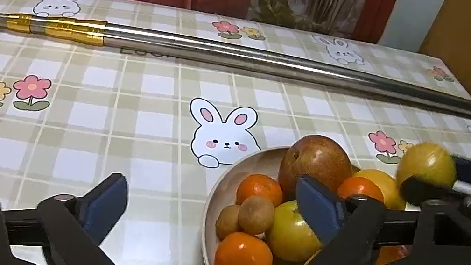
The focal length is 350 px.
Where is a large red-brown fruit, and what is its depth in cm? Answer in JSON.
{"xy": [314, 163], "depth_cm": 24.7}
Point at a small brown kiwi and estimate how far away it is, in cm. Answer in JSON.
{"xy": [256, 214], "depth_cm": 21.5}
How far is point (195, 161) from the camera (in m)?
0.295
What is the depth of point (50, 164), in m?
0.254
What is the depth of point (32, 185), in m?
0.234
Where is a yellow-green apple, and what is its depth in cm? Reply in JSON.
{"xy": [291, 231], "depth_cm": 21.1}
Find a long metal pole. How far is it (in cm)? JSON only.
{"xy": [264, 61], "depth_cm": 40.8}
